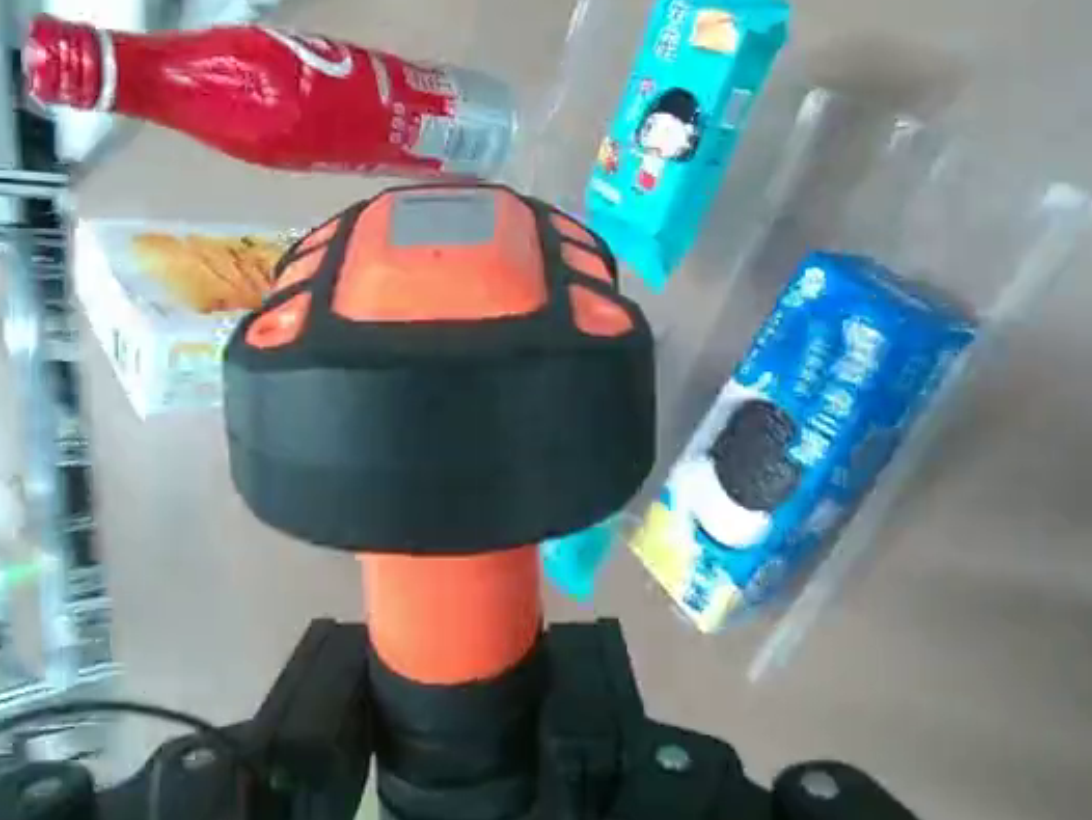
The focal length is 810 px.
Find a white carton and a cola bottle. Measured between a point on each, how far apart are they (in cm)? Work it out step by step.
White carton: at (187, 302), depth ≈ 30.8 cm
Cola bottle: at (262, 90), depth ≈ 28.7 cm
Gap across the image ≈ 8.2 cm
Depth gap = 30.8 - 28.7 = 2.1 cm
Straight-line distance = √(gap across the image² + depth gap²) = √(8.2² + 2.1²) = 8.5 cm
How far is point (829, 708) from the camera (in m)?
0.437
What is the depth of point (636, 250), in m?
0.354
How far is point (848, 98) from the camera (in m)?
0.397
